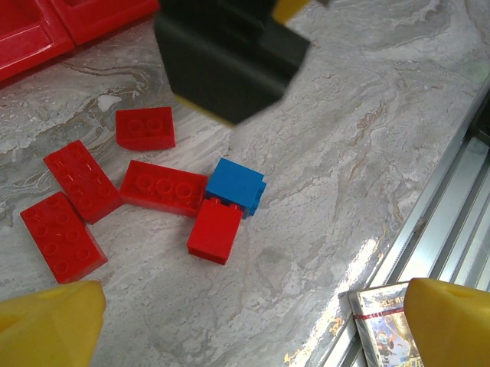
Of the blue brick located at (233, 183) and the red tray located at (34, 36), the object with the larger distance to the gripper's fingertips is the red tray.
compared to the blue brick located at (233, 183), the small red lego located at (69, 248) is more to the left in this shot.
In image terms, the vertical direction the small red lego located at (69, 248) must move to reach the blue brick located at (233, 183) is up.
